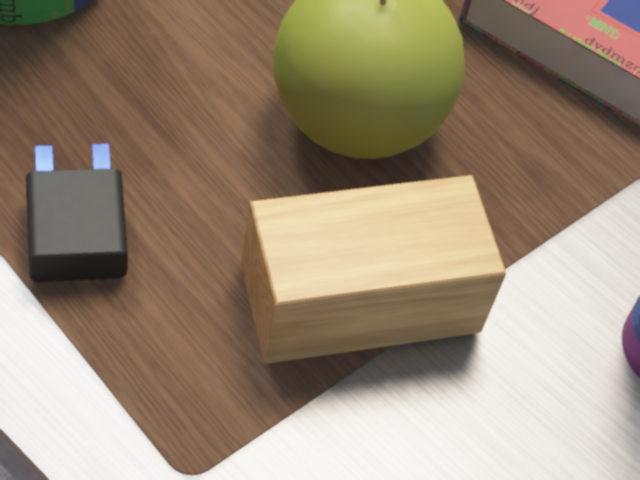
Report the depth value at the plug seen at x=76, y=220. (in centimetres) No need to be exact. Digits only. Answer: 56
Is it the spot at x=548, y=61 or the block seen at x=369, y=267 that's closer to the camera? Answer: block seen at x=369, y=267
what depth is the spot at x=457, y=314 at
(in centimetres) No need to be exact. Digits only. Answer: 56
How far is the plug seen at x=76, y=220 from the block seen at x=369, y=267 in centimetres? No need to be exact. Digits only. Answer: 11
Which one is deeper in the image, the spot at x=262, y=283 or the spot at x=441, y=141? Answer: spot at x=441, y=141
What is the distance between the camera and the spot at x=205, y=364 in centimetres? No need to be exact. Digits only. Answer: 55
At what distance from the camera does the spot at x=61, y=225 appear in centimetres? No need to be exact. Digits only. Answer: 56
